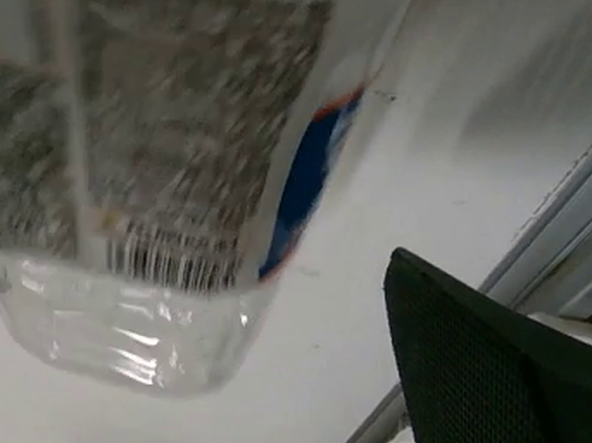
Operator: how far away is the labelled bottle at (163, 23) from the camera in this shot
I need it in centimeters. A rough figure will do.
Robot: around 7 centimeters
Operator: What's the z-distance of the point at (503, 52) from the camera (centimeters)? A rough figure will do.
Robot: around 15 centimeters
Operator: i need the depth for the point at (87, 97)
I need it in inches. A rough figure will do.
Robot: around 3 inches
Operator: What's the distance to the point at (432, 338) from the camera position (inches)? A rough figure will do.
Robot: around 5 inches
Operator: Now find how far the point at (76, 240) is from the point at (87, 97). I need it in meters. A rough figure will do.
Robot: around 0.03 meters
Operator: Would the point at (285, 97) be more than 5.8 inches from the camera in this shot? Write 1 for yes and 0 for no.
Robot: 0
